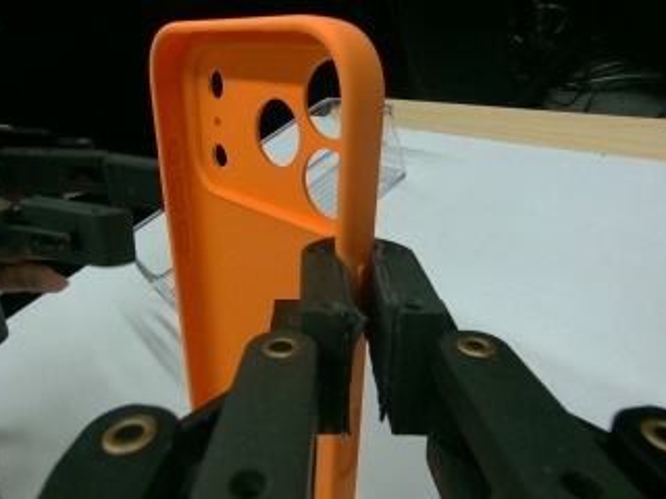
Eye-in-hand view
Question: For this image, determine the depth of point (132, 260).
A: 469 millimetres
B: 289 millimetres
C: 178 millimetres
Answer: C

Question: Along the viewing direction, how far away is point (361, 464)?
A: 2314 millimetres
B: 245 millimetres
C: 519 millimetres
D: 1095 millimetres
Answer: B

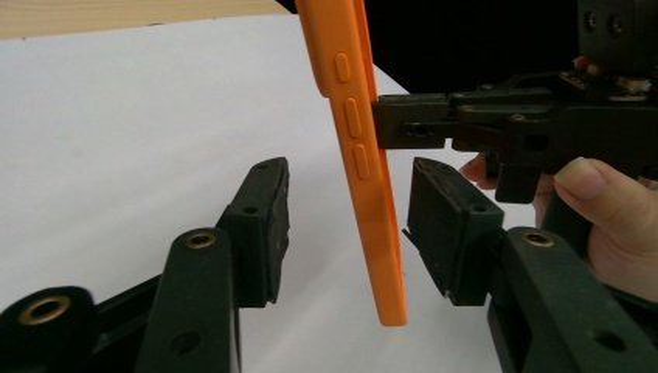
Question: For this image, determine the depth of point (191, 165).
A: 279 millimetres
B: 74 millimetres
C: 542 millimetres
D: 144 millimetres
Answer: A

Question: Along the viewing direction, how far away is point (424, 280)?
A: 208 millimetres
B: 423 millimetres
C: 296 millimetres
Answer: C

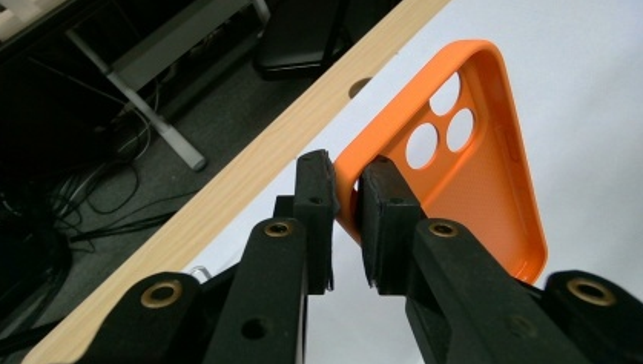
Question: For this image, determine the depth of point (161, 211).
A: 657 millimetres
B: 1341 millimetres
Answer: B

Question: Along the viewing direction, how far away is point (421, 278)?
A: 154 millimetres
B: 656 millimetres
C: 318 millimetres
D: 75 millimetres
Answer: D

